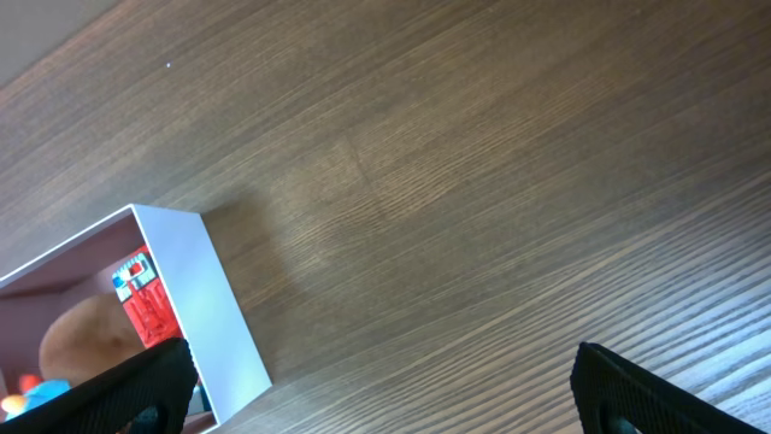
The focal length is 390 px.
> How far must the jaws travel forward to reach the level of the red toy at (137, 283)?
8.1 in
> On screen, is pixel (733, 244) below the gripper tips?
no
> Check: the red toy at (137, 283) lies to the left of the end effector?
yes
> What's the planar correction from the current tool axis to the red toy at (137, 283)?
left 8.3 in / down 4.8 in
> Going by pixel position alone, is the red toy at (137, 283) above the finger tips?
yes
